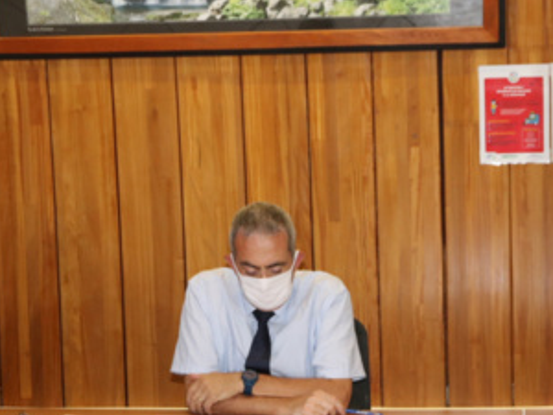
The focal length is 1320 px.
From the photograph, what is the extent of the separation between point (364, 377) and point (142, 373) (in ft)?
4.04

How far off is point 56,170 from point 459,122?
1435 mm

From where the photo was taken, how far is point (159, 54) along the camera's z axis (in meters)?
4.61

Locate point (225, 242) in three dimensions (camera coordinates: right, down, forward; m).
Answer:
(-0.18, 0.13, 4.71)

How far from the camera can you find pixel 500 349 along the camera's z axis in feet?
15.1

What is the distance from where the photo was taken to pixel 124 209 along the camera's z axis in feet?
15.5

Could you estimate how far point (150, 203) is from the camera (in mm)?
4707

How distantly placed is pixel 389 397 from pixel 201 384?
1.27 meters

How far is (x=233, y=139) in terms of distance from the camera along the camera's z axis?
15.2 ft

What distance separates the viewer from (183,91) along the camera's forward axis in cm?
465

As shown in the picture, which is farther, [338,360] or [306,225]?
[306,225]

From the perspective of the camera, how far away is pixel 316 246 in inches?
183

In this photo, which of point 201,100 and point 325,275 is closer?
point 325,275

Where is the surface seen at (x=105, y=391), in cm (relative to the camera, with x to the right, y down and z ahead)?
(-62, 67, 479)

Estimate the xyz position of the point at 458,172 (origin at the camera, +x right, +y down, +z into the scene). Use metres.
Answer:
(0.63, -0.12, 4.57)

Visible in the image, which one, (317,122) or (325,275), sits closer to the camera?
(325,275)

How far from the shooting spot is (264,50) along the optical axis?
4.56 meters

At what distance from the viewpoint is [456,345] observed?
462 cm

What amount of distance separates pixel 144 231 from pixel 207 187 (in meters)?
0.28

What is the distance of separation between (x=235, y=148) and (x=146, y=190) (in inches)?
13.9

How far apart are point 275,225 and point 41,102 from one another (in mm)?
1449
